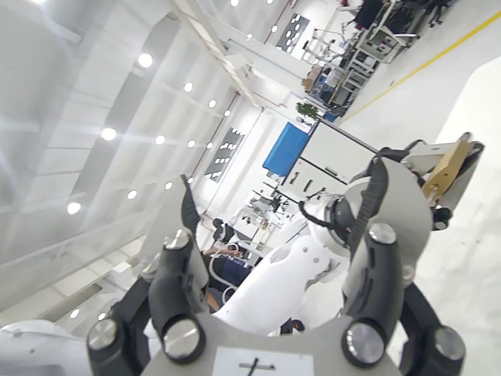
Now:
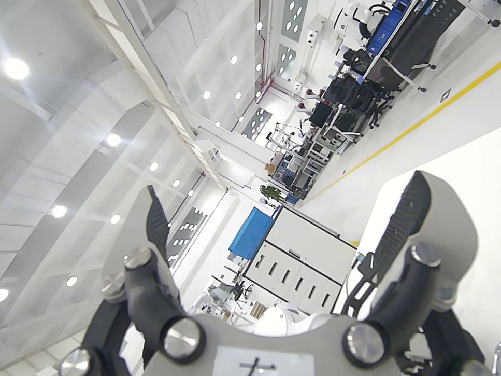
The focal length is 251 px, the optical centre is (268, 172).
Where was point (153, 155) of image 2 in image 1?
[186, 74]
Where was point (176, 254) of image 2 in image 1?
[219, 171]
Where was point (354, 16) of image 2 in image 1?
out of view
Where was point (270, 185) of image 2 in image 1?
[307, 103]
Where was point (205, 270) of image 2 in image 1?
[246, 186]
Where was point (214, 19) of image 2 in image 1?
out of view
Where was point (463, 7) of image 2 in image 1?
out of view
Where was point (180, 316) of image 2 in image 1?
on the gripper
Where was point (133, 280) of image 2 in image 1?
on the gripper
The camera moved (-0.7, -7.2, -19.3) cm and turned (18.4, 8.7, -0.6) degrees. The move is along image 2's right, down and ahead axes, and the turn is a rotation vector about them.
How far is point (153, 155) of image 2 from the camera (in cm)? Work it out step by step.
Match in image 1: (186, 74)
Lens distortion: small
Corrected for the turn = (186, 74) rotated by (-18.4, -8.7, 0.6) degrees = (149, 155)
Parallax in x = 149 - 153 = -4 px, too small to triangulate
Estimated depth ≈ 475.2 cm
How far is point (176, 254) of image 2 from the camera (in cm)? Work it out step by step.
Match in image 1: (219, 171)
Lens distortion: small
Corrected for the turn = (219, 171) rotated by (-18.4, -8.7, 0.6) degrees = (173, 256)
Parallax in x = 173 - 176 = -3 px, too small to triangulate
Estimated depth ≈ 594.9 cm
